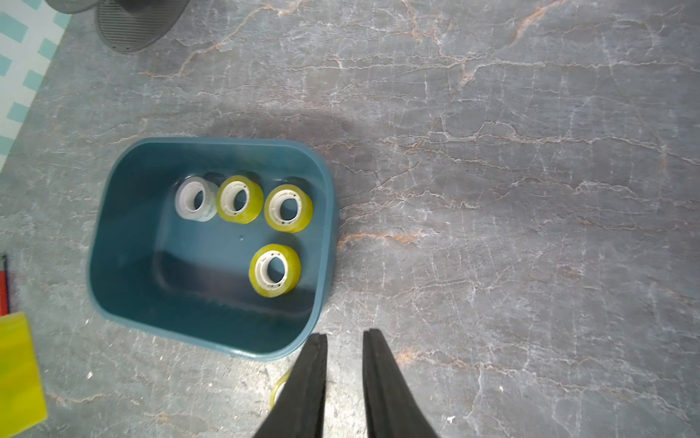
**Question:** From the camera, how far is the spot at [528, 277]? (in metres)
**Answer:** 0.210 m

**Question:** At what distance from the camera does the spot at [200, 99] appear? (in metres)
**Answer:** 0.328 m

**Question:** Depth reading at the spot at [244, 15]? (in metres)
**Answer:** 0.331 m

**Question:** Estimate the camera's range to the spot at [481, 259]. (in metres)
**Answer:** 0.221 m

**Question:** Checking: how far is the spot at [501, 107] from my camera right now? (in metres)
**Answer:** 0.236 m

**Question:** Tell me how far it is between the spot at [392, 317] and the spot at [524, 242]. (in metres)
**Answer:** 0.132 m

**Question:** Please tell me the depth of the spot at [392, 317] as seen from the camera. (in metres)
**Answer:** 0.230 m

**Question:** What's the distance to the spot at [524, 242] from the camera position? (in metres)
**Answer:** 0.215 m

